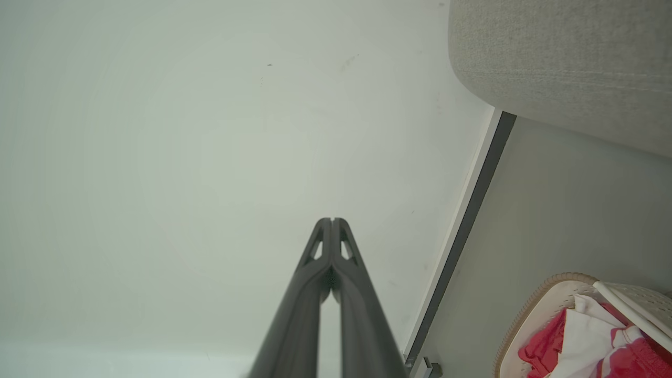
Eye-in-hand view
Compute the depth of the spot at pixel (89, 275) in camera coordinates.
75.6 cm
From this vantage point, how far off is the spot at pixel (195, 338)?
93.2 cm
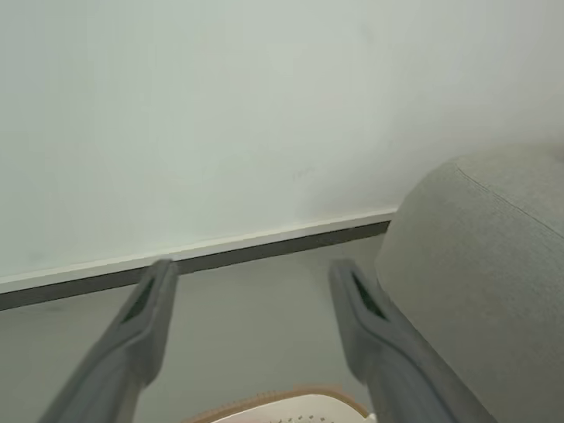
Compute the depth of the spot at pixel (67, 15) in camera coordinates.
44.5 cm
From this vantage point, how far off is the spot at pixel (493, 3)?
71.1 cm
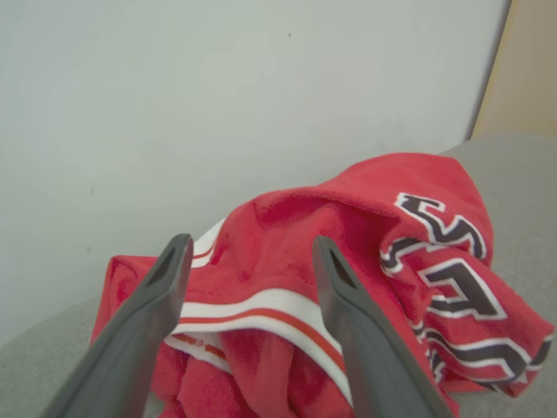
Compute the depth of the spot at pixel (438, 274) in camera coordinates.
13.9 cm
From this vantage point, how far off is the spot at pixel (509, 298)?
12.9 cm
